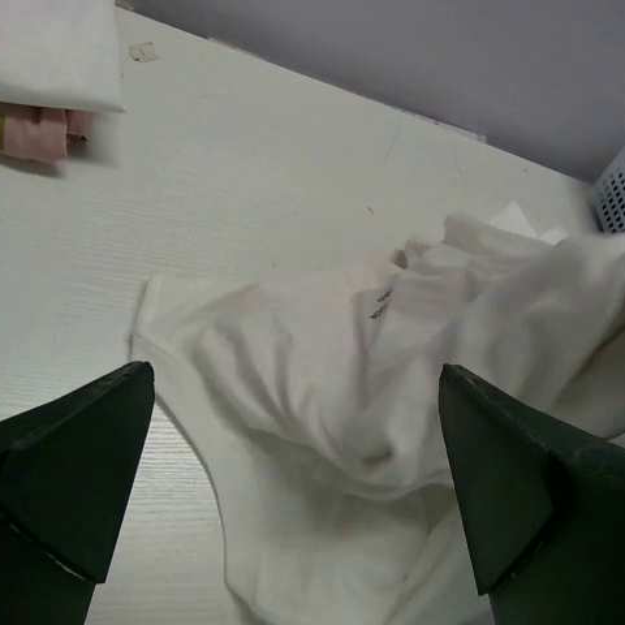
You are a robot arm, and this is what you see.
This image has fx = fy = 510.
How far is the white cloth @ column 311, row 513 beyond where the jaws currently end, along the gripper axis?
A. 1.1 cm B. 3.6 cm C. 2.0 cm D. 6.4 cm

B. 3.6 cm

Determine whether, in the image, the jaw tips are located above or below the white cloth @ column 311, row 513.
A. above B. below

A. above

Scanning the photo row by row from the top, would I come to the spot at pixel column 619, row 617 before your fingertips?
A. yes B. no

B. no

